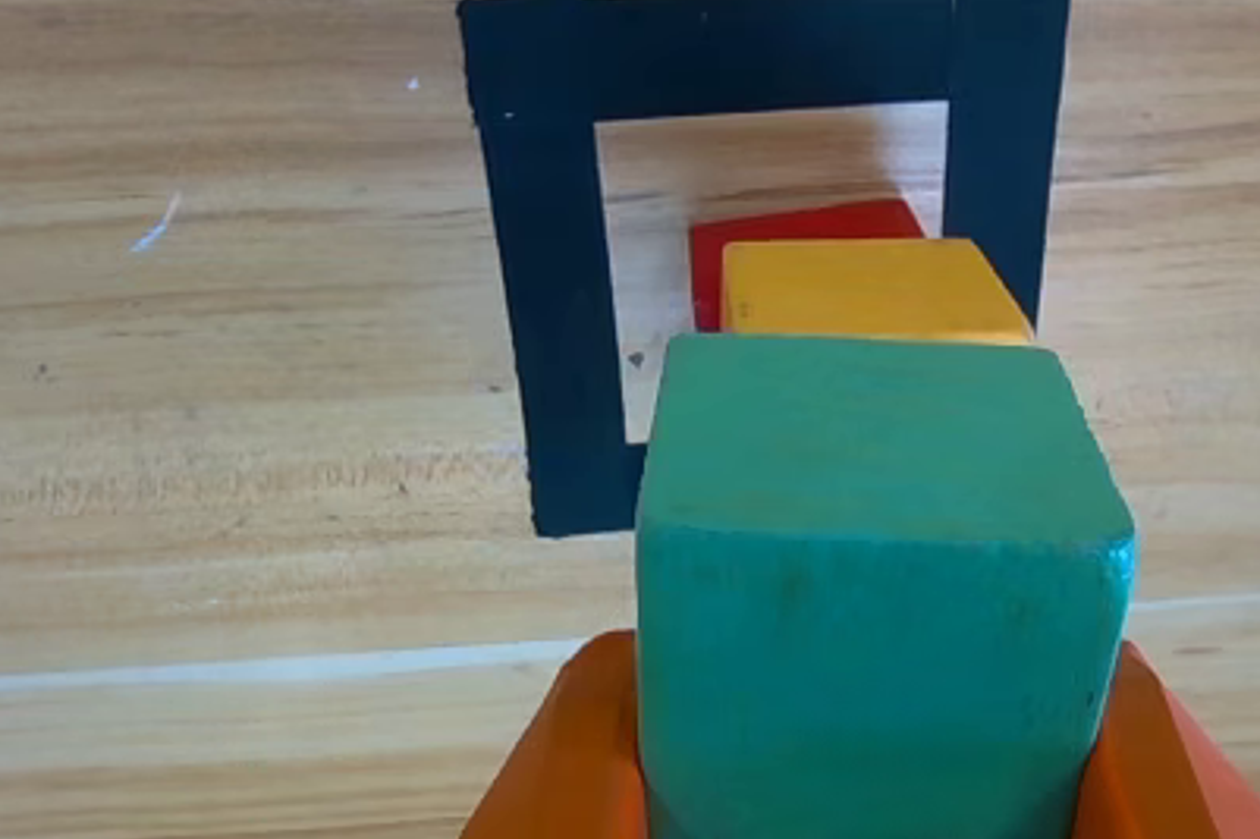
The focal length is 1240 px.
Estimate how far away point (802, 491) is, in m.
0.100
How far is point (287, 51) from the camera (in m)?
0.204
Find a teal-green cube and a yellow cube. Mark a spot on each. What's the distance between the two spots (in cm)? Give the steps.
Teal-green cube: pixel (884, 529), depth: about 9.6 cm
Yellow cube: pixel (849, 290), depth: about 16.6 cm
Offset in the image plane: about 3.6 cm
Depth offset = 16.6 - 9.6 = 7.0 cm
Total distance = sqrt(offset in the image plane^2 + depth offset^2) = sqrt(3.6^2 + 7.0^2) = 7.9 cm
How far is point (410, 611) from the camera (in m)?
0.267
